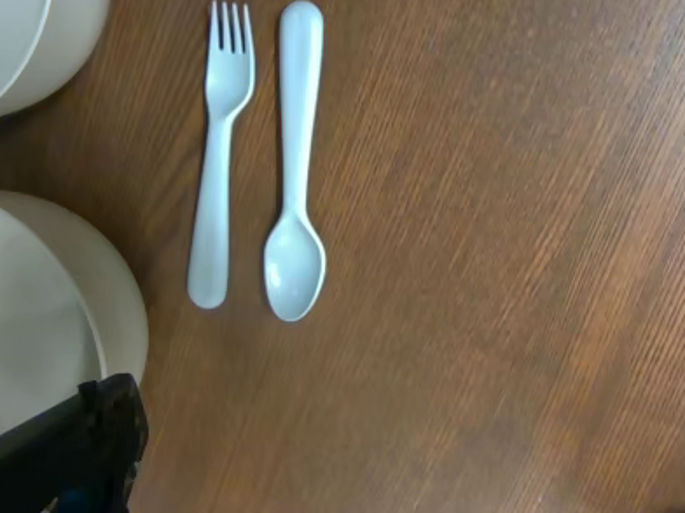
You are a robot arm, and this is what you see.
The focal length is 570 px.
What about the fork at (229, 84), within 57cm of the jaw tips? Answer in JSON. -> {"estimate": true}
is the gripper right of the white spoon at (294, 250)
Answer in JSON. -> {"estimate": true}
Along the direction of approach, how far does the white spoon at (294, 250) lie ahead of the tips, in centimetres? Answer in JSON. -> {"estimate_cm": 18}
